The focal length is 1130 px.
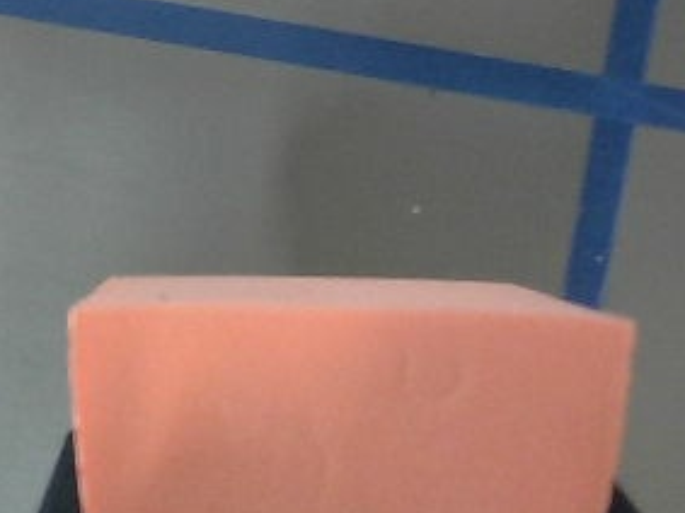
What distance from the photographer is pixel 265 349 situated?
0.12 metres

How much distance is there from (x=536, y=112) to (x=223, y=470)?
0.17 m

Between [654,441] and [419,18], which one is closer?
[419,18]

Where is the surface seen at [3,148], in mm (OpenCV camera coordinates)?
(-81, -26, 265)

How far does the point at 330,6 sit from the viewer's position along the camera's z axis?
0.26 meters

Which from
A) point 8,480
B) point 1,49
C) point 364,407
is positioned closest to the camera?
point 364,407

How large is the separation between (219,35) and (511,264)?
0.09 m

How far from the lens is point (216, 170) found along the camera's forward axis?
26.8cm

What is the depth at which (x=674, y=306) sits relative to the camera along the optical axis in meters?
0.28

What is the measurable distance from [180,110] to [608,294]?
0.11 meters

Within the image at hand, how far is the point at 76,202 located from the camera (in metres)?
0.27

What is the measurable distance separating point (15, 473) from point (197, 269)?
7.0cm

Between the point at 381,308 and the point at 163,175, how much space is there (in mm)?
155

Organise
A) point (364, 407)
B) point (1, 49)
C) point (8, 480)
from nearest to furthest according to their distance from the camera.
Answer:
point (364, 407), point (1, 49), point (8, 480)

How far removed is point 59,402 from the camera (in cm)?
27.8

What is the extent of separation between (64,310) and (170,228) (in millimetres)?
33

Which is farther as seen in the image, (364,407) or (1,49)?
(1,49)

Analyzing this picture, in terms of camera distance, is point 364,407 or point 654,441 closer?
point 364,407

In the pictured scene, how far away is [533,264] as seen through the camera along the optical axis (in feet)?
0.90

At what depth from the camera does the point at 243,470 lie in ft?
0.40

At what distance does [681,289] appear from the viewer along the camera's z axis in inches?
10.90

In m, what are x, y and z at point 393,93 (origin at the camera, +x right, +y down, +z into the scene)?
(0.012, -0.038, 0.266)

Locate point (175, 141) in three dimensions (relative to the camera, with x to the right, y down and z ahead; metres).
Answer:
(-0.040, -0.027, 0.266)
